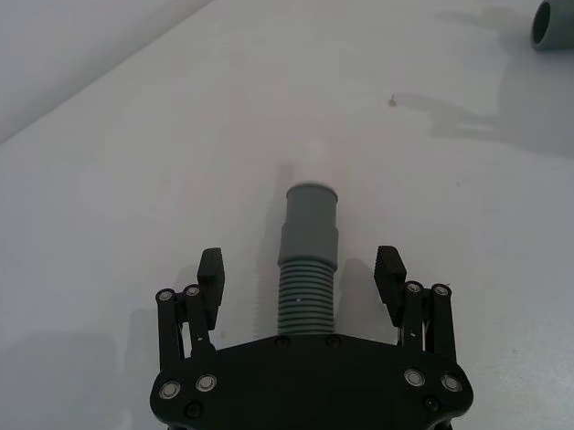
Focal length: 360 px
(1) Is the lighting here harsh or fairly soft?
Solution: Fairly soft and dim
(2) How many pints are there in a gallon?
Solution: 8 pints
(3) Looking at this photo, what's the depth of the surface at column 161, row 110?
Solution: roughly 26 cm
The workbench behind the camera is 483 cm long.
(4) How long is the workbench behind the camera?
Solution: The workbench behind the camera is 483 cm long.
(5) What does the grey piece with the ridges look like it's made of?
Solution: It looks like it's made of plastic.
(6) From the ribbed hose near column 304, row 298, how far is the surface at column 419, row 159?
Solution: roughly 12 cm
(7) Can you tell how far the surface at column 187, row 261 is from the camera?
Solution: roughly 20 cm
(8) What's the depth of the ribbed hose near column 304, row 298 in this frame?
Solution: roughly 14 cm
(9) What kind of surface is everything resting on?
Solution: It's a plain, pale, smooth surface with a few small marks.
